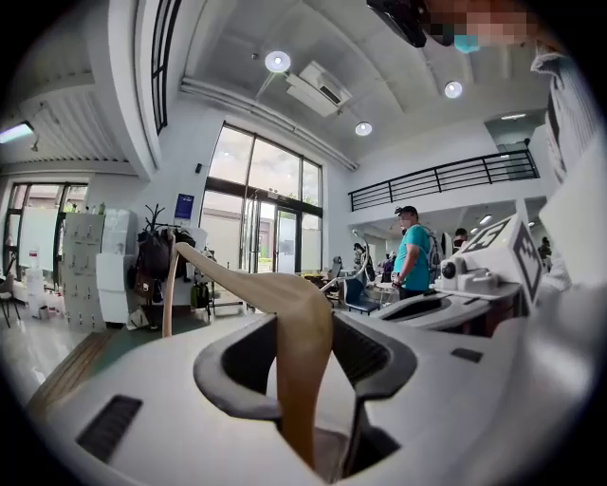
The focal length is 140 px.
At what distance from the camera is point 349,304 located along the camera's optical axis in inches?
74.36

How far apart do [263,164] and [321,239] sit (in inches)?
112.73

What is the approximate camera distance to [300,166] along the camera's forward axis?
4.340 m

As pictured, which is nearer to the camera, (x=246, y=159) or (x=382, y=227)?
(x=246, y=159)

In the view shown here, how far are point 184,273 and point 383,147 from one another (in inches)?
266.13

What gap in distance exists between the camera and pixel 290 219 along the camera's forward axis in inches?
157.67

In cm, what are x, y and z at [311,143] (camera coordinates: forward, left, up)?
(404.7, -32.0, 315.3)

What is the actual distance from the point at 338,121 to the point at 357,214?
3.403 m

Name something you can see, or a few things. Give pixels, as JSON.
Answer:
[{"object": "coat rack", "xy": [156, 261]}]

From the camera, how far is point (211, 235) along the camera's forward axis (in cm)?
269.1

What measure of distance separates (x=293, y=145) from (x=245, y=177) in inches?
76.13

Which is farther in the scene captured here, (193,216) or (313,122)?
(313,122)

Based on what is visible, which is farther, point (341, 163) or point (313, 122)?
point (341, 163)

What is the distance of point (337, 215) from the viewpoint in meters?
4.809

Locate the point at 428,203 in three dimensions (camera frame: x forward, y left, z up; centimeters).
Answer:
(318.4, -355.7, 109.2)

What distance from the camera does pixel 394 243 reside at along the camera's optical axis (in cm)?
657.8

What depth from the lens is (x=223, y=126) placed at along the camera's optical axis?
2843mm

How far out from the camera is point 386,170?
13.899ft
